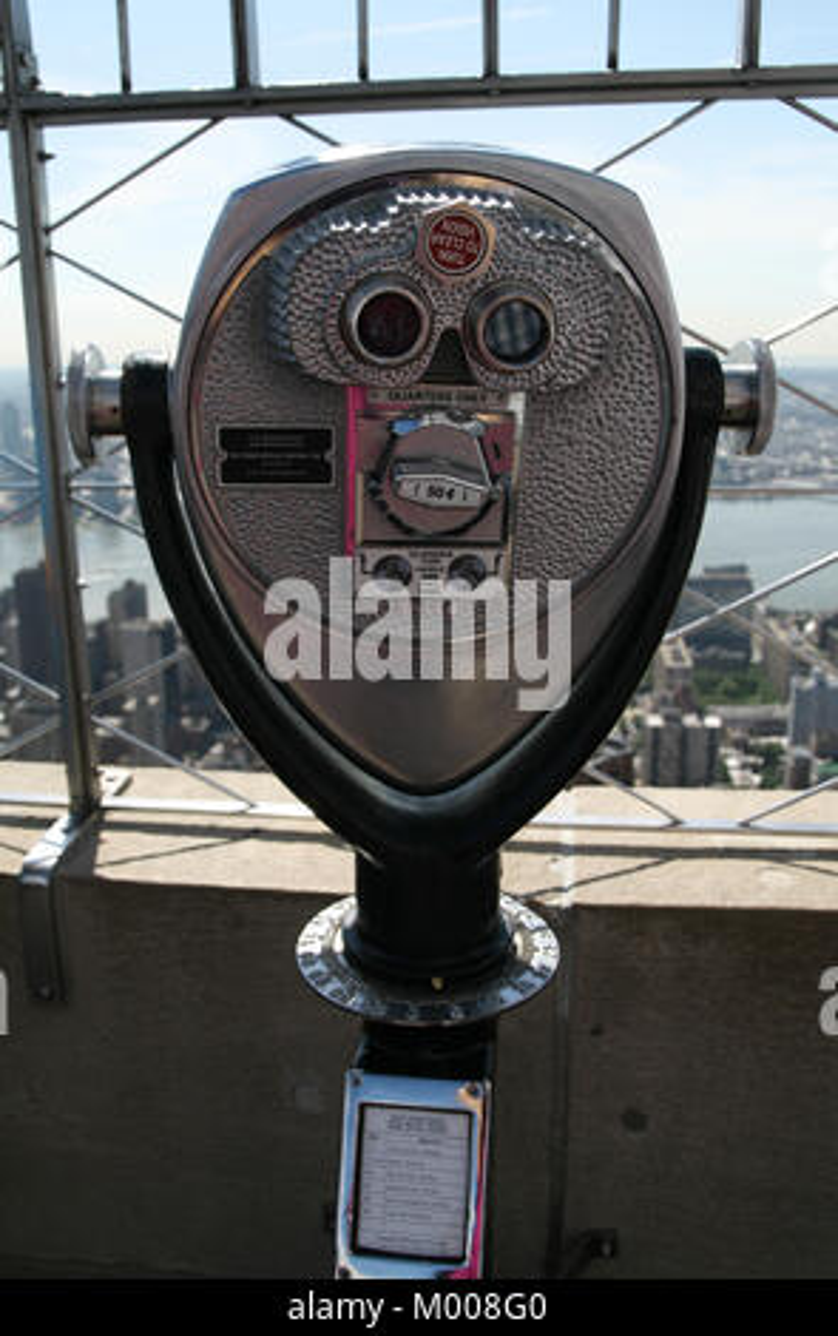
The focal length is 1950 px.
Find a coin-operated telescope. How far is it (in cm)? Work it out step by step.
Pixel: (427, 584)
Edges: (419, 1274), (427, 149)
Size in pixels = √((427 − 419)² + (1274 − 149)²) = 1125 px
Real size ≈ 62.1 cm
Depth = focal length × real size ÷ size in pixels = 1950 × 62.1 ÷ 1125 = 107.6 cm
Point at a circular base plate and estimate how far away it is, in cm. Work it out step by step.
Pixel: (430, 993)
Edges: (302, 973), (555, 970)
Size in pixels = √((555 − 302)² + (973 − 970)²) = 253 px
Real size ≈ 15.5 cm
Depth = focal length × real size ÷ size in pixels = 1950 × 15.5 ÷ 253 = 119.5 cm
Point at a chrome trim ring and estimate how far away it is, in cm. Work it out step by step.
Pixel: (362, 305)
Edges: (373, 277), (399, 365)
Size in pixels = √((399 − 373)² + (365 − 277)²) = 92 px
Real size ≈ 4.8 cm
Depth = focal length × real size ÷ size in pixels = 1950 × 4.8 ÷ 92 = 101.7 cm
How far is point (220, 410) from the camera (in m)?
1.050
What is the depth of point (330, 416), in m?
1.047
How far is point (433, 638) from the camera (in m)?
1.080
